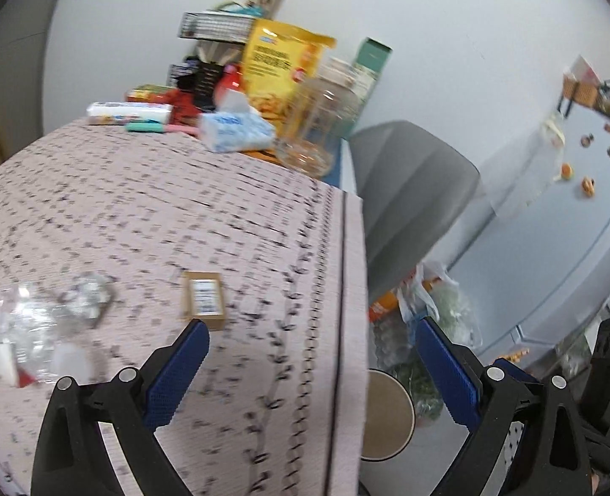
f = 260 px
Q: How far into the scene is pixel (165, 428), counting from the camera?
A: 8 cm
B: 22 cm
C: 13 cm
A: C: 13 cm
Q: How far would I have to move to get from pixel (526, 209) to pixel (355, 394) in a straight line?
A: 22 cm
B: 101 cm
C: 36 cm
D: 60 cm
A: B: 101 cm
Q: Is pixel (411, 257) in excess of 120 cm from the lens?
A: No
B: Yes
A: A: No
Q: Quick one: pixel (337, 29) nearer the lens than pixel (355, 394)?
A: Yes
B: No
A: B: No
Q: Pixel (394, 398) vs pixel (526, 209), which is nearer the lens?
A: pixel (526, 209)
B: pixel (394, 398)
A: B: pixel (394, 398)
Q: distance from camera to pixel (372, 71)?
A: 120 cm
B: 65 cm
A: B: 65 cm
